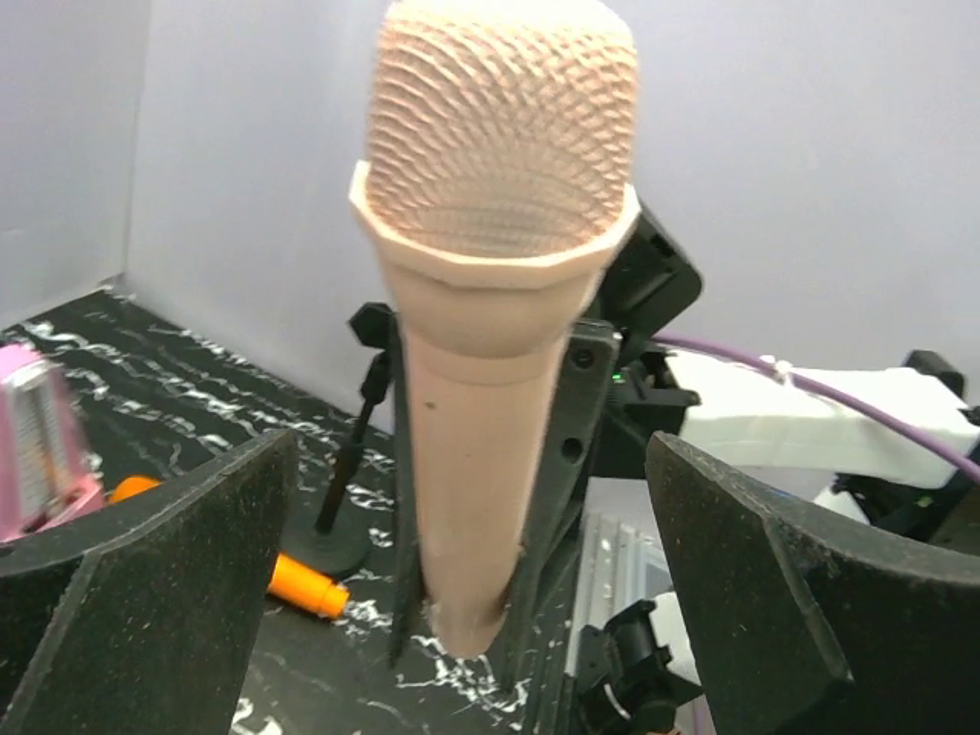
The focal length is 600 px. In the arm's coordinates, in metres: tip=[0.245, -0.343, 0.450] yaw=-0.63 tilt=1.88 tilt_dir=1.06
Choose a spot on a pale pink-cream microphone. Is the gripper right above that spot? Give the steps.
Pale pink-cream microphone: pixel (495, 198)
Spot straight below the gripper: (450, 487)
Gap right in the picture ≈ -0.022 m, ignoring height (the point only appears right of the landing spot because of the viewpoint)
Gap up in the picture ≈ -0.028 m, ignoring height (the point only appears above the landing spot because of the viewpoint)
Picture right, in the arm's axes = (cos(yaw), sin(yaw)) = (cos(-0.63), sin(-0.63)) = (0.808, -0.589)
Picture up, in the arm's axes = (-sin(yaw), cos(yaw)) = (0.589, 0.808)
Move = gap right · picture right + gap up · picture up = -0.022 · (0.808, -0.589) + (-0.028) · (0.589, 0.808) = (-0.034, -0.010) m
Target = tip + move = (0.245, -0.343) + (-0.034, -0.010) = (0.211, -0.353) m
Distance to move = √((-0.034)² + (-0.010)²) = 0.035 m
Lined up (within 0.02 m)? 0.035 ≥ 0.02, so no
